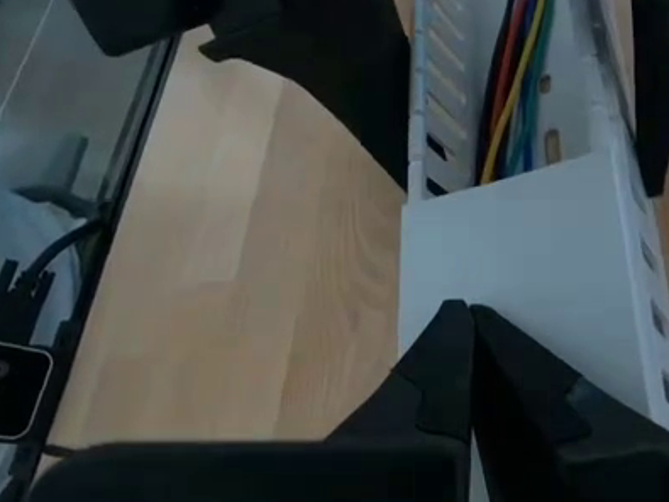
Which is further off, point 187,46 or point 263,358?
point 187,46

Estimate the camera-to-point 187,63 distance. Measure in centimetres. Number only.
32.3

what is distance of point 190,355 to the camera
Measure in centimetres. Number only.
22.8

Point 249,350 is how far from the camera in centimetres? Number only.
20.8

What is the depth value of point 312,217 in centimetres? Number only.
21.2

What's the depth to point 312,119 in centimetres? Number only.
23.4

